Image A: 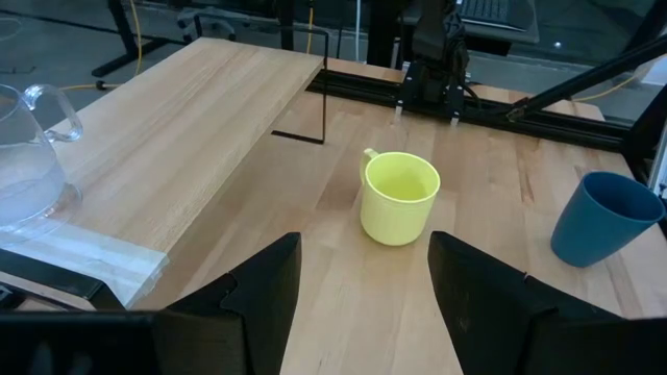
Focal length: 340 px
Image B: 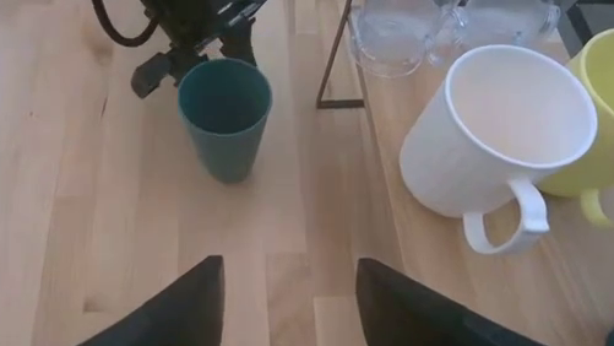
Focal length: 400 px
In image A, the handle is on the left.
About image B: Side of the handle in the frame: right.
